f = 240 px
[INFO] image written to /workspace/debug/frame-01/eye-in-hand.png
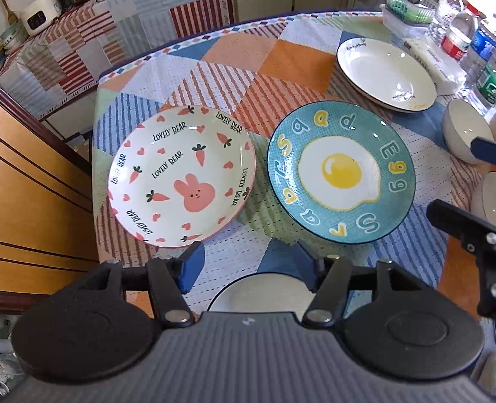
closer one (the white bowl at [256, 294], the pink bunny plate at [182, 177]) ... The white bowl
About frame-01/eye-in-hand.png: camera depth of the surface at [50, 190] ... 404 mm
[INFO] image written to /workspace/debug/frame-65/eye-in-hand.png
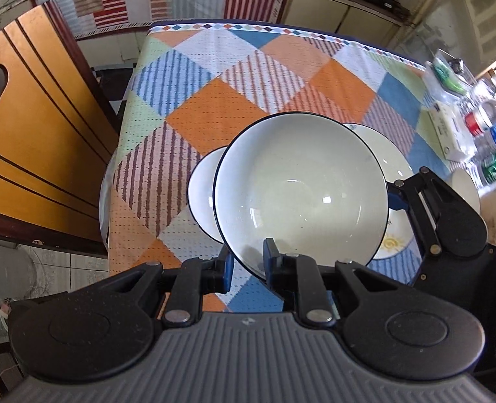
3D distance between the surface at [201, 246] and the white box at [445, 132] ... 570 mm
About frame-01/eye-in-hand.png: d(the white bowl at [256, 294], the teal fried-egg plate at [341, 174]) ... 185 mm
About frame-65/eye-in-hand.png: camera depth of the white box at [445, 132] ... 406 mm
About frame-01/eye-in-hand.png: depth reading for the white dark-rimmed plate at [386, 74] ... 363 mm
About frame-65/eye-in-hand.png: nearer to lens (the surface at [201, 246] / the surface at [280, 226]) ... The surface at [280, 226]
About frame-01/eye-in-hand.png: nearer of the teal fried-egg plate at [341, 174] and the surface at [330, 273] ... The surface at [330, 273]
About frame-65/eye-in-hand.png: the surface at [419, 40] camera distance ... 997 mm
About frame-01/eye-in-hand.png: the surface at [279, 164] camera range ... 298 mm
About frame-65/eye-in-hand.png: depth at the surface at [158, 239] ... 297 mm
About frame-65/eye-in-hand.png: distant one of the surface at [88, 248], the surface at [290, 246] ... The surface at [88, 248]
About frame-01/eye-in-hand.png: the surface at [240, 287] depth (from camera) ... 220 mm
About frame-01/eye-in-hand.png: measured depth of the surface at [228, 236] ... 293 mm
